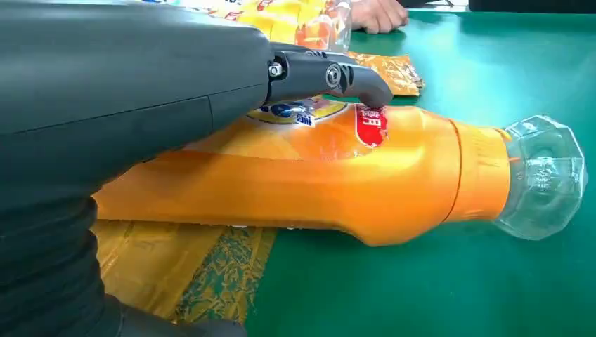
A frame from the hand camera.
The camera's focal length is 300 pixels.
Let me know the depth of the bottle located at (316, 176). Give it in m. about 0.131 meters
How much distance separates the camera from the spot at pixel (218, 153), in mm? about 133 millimeters
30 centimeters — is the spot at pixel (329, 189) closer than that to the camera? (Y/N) Y
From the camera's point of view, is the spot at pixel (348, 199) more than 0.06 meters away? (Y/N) Y
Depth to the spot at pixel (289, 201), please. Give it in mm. about 135 millimeters
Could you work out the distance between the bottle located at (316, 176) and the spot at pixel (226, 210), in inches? about 1.8 inches
